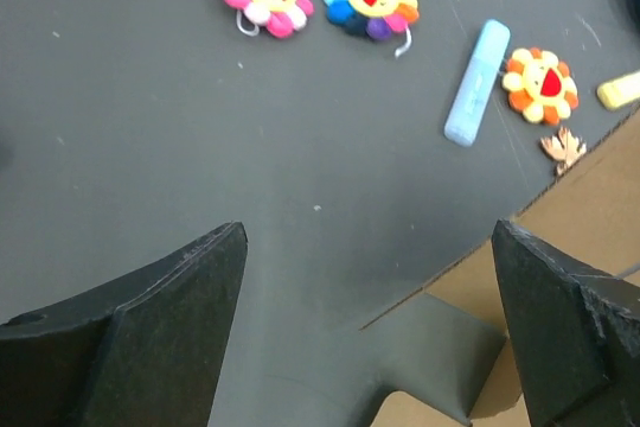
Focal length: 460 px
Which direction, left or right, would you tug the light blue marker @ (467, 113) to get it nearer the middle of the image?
left
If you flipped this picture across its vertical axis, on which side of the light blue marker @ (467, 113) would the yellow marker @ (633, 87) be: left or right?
left
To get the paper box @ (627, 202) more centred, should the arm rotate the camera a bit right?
yes
